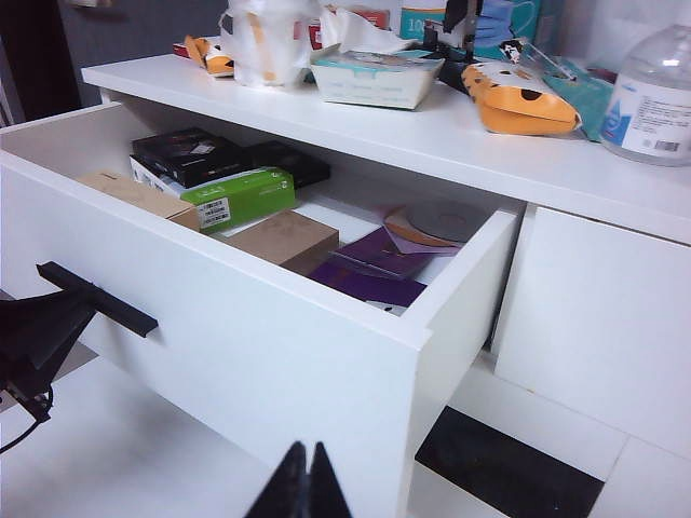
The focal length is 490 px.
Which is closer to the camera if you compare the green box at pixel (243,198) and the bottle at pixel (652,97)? the bottle
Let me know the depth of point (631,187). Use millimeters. 381 millimeters
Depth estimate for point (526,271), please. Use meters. 0.420 meters
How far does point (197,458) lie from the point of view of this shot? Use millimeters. 536 millimeters
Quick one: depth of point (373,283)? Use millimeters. 506 millimeters
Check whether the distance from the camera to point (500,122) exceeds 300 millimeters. yes
